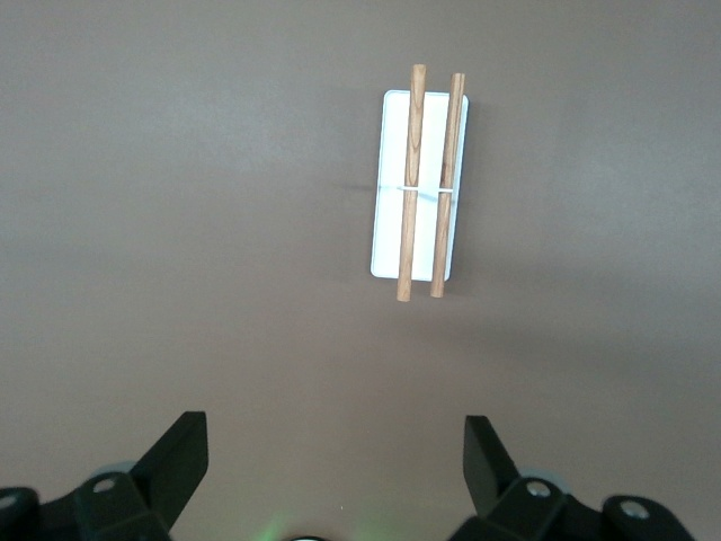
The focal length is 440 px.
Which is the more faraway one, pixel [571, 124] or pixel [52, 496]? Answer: pixel [52, 496]
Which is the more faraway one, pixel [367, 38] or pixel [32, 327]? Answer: pixel [32, 327]
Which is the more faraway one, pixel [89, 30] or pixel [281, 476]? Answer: pixel [281, 476]
